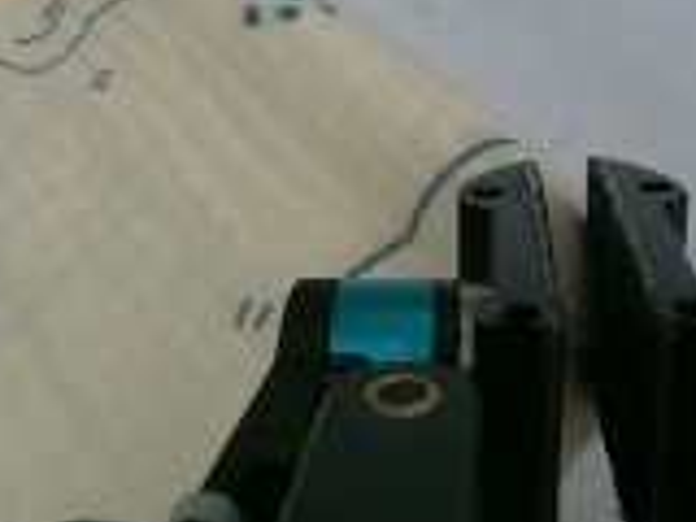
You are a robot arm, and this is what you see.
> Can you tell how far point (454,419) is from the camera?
About 6.7 cm from the camera.
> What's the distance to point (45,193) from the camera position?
About 15.3 cm from the camera.
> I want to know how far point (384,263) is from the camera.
It's about 11.8 cm away.
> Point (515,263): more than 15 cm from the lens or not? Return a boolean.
false
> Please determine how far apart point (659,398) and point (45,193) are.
It's about 10.7 cm.
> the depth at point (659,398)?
I'd estimate 7.6 cm.
